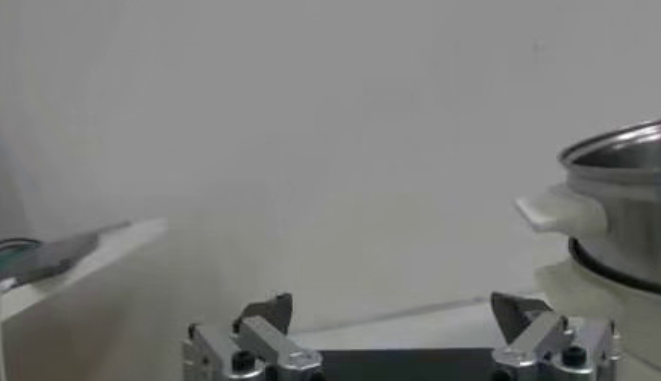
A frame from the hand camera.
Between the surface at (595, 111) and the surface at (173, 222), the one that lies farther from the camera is the surface at (173, 222).
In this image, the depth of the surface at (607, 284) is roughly 0.308 m.
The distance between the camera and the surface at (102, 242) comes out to 0.541 m.
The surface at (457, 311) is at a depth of 0.665 m.
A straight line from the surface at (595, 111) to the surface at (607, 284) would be 0.388 m long.
